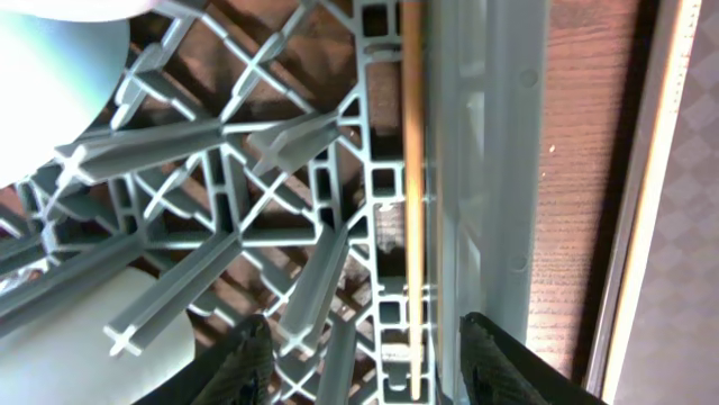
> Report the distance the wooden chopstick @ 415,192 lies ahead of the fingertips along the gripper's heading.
0.077m along the approach axis.
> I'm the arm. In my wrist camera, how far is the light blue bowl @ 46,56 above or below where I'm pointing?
Approximately 0.065m up.
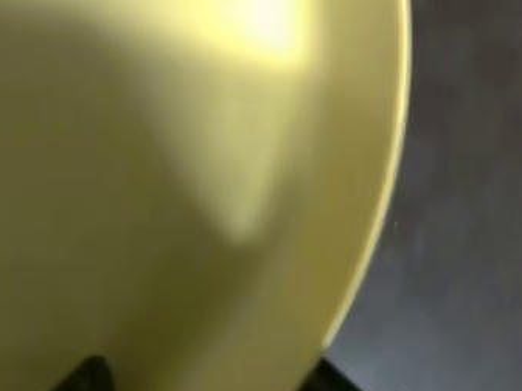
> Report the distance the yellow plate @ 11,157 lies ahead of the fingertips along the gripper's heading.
0.013m along the approach axis.
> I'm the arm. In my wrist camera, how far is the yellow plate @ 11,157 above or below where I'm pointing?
Approximately 0.040m up.
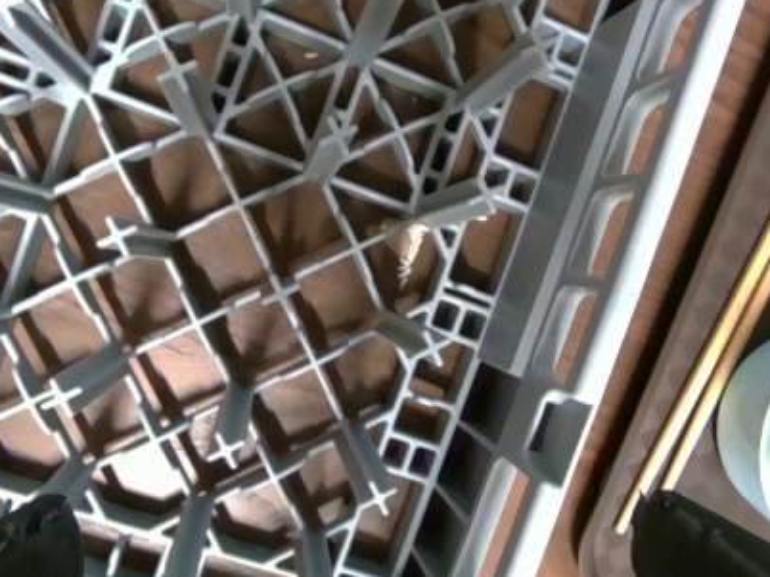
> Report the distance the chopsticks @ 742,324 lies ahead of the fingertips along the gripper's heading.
0.213m along the approach axis.
